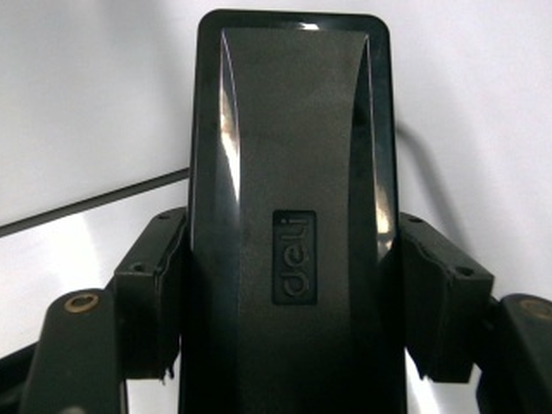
distance the surface at (x=94, y=263) to the surface at (x=352, y=250)	7.6cm
the surface at (x=311, y=285) ↔ the black stapler at (x=292, y=214) distance	1.5cm
straight-line distance the surface at (x=273, y=271) to the surface at (x=240, y=302)	0.9cm
deeper object, the black stapler at (x=292, y=214) vs the surface at (x=94, y=263)	the surface at (x=94, y=263)
